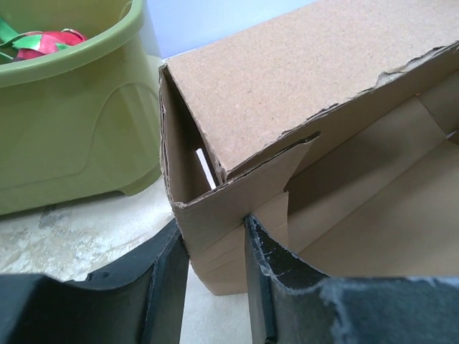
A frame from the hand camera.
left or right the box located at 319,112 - Right
